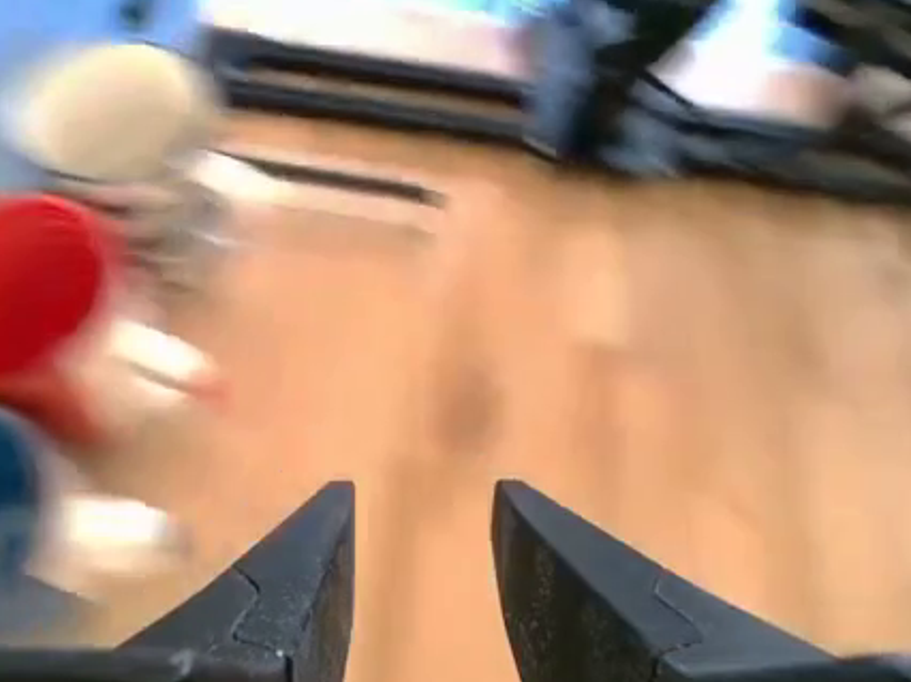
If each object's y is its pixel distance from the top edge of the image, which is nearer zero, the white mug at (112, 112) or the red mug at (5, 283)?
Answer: the white mug
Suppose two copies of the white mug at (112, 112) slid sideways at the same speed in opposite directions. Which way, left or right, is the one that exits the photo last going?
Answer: right
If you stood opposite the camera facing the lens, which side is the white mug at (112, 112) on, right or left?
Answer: right
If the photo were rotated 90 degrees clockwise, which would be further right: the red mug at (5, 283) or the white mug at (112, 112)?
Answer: the white mug
